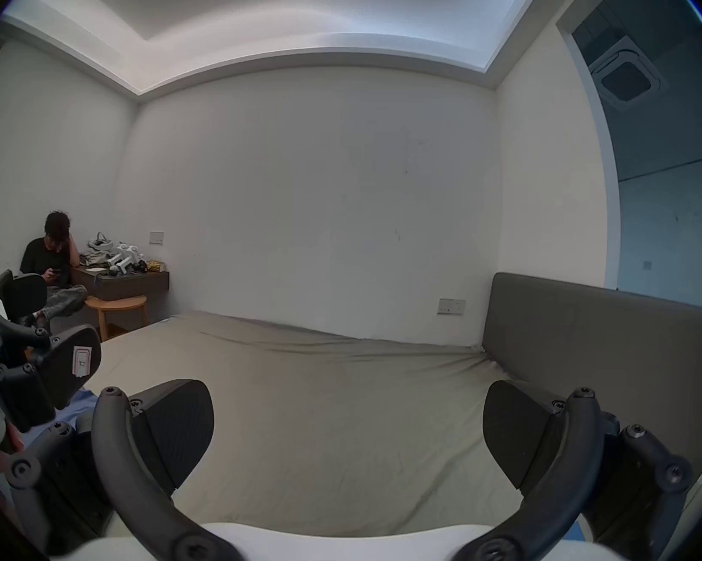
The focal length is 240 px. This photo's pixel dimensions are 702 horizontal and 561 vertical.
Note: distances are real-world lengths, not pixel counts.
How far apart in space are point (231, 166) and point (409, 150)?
1.187 meters

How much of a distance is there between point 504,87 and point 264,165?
1767 mm

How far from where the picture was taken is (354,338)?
4.722 ft

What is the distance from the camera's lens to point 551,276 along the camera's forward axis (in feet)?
2.831

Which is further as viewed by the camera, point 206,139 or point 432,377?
point 206,139

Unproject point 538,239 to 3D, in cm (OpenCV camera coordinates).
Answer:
(94.5, -19.3, 96.9)

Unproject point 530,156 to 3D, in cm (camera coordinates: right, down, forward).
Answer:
(100.3, -67.2, 97.7)

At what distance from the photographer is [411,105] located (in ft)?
4.220

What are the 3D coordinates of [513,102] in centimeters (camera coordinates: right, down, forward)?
(105.4, -112.6, 102.8)

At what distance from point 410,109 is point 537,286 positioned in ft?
4.260

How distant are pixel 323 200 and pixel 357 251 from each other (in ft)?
1.228

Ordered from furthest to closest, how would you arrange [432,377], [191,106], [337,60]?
[191,106]
[337,60]
[432,377]

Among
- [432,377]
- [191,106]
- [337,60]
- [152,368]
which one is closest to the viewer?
[152,368]

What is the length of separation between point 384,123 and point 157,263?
187.2 cm

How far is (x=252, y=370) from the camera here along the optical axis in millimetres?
922

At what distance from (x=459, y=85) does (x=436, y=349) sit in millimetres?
1822

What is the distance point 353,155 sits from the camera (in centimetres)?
135.1

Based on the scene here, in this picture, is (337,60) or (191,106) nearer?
(337,60)

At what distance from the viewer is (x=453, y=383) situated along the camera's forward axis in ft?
3.143

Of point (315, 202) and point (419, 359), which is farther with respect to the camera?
point (315, 202)

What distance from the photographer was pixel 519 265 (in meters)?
1.140

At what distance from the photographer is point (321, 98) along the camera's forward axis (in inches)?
51.66

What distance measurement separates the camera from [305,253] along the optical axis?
1433 mm
